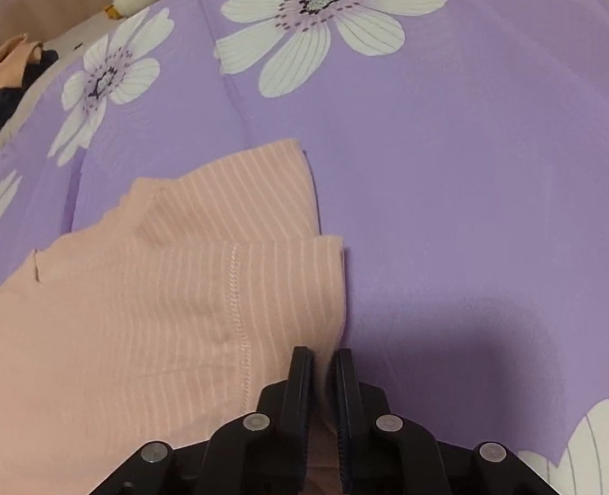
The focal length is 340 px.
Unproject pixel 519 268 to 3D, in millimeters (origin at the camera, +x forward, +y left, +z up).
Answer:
(116, -87, -7)

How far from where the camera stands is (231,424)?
0.072 meters

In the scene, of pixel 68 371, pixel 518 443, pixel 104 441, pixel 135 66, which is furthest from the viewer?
pixel 135 66

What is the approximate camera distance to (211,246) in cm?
14.4

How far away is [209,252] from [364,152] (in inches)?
3.71

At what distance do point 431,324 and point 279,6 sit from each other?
34.3cm

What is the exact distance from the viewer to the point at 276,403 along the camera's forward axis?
85 millimetres

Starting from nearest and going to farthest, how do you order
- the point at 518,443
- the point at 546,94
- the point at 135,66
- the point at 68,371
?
the point at 518,443, the point at 68,371, the point at 546,94, the point at 135,66

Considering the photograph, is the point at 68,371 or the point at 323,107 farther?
the point at 323,107

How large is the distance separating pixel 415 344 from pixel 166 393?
99mm

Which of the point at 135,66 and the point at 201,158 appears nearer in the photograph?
the point at 201,158

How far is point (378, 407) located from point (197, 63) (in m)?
0.333

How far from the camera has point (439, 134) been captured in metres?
0.164

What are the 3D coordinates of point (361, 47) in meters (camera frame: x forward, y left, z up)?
(0.222, -0.041, 0.154)

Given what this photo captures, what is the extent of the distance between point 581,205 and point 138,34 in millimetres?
506

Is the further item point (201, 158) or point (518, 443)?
point (201, 158)

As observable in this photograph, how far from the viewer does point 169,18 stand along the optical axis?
33.6 centimetres

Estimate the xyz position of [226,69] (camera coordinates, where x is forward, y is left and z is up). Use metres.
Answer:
(0.269, 0.072, 0.162)

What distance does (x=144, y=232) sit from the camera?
173 mm

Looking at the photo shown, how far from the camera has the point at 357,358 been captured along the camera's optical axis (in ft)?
0.384

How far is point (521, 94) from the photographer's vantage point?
0.165m

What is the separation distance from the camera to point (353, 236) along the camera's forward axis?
0.146 metres
